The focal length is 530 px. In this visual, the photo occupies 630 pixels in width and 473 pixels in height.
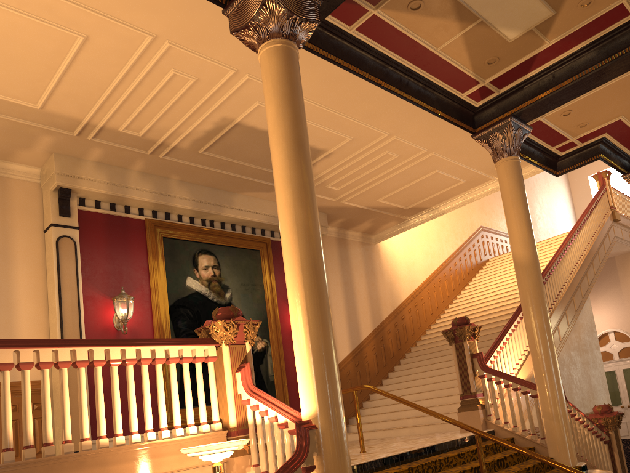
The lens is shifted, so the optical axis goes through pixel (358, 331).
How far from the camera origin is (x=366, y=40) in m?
6.05

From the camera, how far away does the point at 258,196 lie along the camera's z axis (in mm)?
10027

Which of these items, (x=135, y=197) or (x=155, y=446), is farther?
(x=135, y=197)

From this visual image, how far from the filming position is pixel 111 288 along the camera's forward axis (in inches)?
322

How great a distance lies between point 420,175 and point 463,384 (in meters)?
4.28

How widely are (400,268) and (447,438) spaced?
7.24 m

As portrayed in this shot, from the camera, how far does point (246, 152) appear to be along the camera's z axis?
837 cm

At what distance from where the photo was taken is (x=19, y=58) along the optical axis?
18.7 ft

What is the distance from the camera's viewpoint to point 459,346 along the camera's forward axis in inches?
328

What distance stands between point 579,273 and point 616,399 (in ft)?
21.9

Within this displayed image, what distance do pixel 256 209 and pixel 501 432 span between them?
5953 millimetres

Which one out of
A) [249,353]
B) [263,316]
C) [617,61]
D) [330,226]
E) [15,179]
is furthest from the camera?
[330,226]

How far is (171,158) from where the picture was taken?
8.20m

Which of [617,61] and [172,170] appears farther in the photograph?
[172,170]

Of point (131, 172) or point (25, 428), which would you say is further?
point (131, 172)

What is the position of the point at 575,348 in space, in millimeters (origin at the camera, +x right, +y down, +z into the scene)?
(4710, 366, 11522)

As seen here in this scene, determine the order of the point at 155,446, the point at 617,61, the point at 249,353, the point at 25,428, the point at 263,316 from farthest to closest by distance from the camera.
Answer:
the point at 263,316
the point at 617,61
the point at 249,353
the point at 155,446
the point at 25,428

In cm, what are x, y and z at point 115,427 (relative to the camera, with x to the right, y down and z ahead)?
(-196, 78, 437)

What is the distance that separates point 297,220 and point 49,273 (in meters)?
5.08

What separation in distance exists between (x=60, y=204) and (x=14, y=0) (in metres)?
3.24

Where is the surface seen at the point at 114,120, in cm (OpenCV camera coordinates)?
(-324, -278, 705)

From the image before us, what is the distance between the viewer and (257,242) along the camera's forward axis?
10320 mm

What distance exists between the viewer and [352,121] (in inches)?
310
